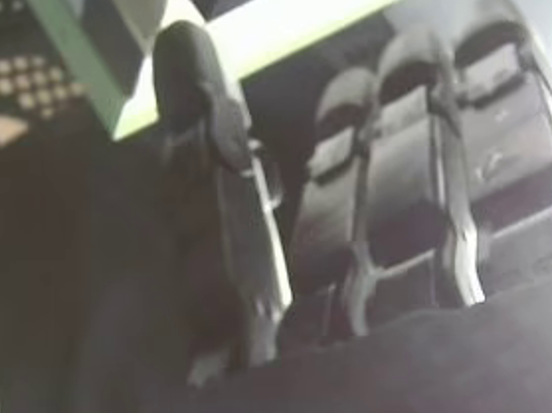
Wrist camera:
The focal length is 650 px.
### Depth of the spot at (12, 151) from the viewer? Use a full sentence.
The estimated depth of the spot at (12, 151) from the camera is 34.5 in.

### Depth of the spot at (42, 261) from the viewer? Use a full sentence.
The estimated depth of the spot at (42, 261) from the camera is 32.5 in.

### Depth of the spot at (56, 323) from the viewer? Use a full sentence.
The estimated depth of the spot at (56, 323) from the camera is 31.6 in.

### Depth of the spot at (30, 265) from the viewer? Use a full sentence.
The estimated depth of the spot at (30, 265) from the camera is 32.5 in.

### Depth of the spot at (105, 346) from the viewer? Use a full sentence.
The estimated depth of the spot at (105, 346) from the camera is 31.0 in.

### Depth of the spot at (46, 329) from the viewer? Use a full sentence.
The estimated depth of the spot at (46, 329) from the camera is 31.6 in.

